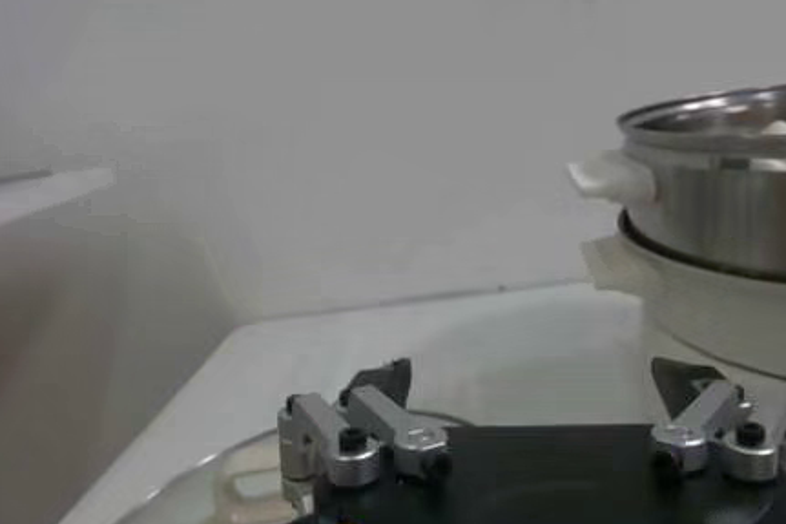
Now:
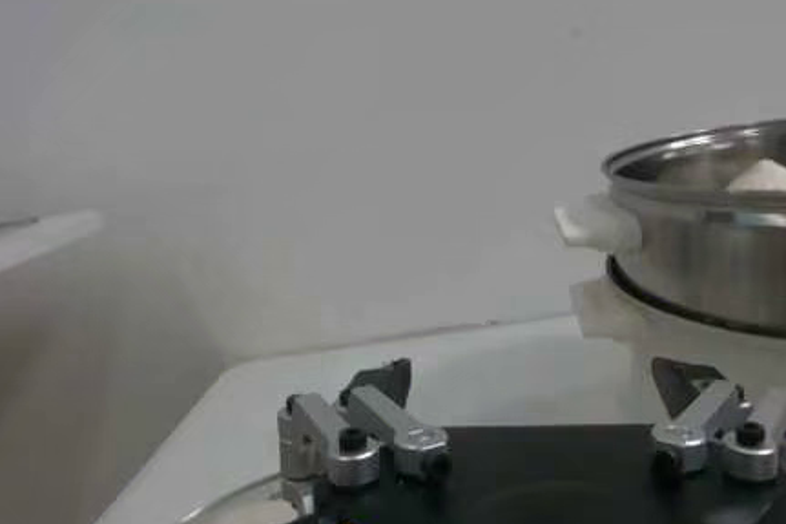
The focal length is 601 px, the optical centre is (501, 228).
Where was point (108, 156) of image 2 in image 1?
[120, 114]
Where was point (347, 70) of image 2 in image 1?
[359, 31]
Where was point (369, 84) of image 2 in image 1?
[381, 47]
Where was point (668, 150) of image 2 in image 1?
[682, 111]
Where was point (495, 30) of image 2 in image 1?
out of view
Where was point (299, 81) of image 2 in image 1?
[311, 42]
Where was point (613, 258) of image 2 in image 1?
[626, 213]
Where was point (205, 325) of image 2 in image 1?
[215, 286]
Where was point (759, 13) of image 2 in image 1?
out of view
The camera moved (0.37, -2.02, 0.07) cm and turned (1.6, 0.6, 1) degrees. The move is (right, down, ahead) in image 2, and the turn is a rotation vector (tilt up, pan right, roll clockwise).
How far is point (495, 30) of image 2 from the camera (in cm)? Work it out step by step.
Match in image 1: out of view, so can't triangulate
Depth ≈ 64.3 cm
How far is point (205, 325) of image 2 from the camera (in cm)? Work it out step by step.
Match in image 1: (215, 286)
Lens distortion: small
With the camera's turn undone = (215, 286) rotated by (-1.6, -0.6, -1) degrees = (208, 308)
Disparity in y = 308 - 325 = -17 px
Pixels from centre = 308 - 228 = 80 px
Depth = (focal length · move down - pixels from centre · move ahead) / disparity = (601 · (-2.02) - 80 · 0.07) / (-17) = (-1214.02 - 5.6) / (-17) = -1219.62 / (-17) = 71.7 cm
